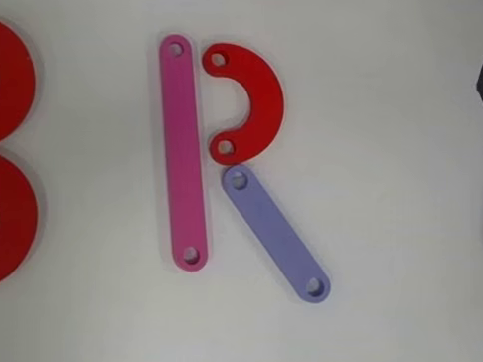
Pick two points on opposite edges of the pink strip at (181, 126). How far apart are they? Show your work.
True size ≈ 13.1 cm
Opposite edges: (176, 34), (190, 271)
Size in pixels = √((190 - 176)² + (271 - 34)²) = 237 px
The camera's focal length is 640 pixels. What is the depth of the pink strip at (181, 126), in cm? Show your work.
Distance = focal length × true size / size in pixels = 640 × 13.1 / 237 = 35.4 cm
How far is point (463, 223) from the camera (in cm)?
37.4
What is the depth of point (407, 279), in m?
0.362
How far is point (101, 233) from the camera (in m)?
0.340
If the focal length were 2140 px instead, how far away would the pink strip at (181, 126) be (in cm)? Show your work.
Distance = focal length × true size / size in pixels = 2140 × 13.1 / 237 = 118.3 cm
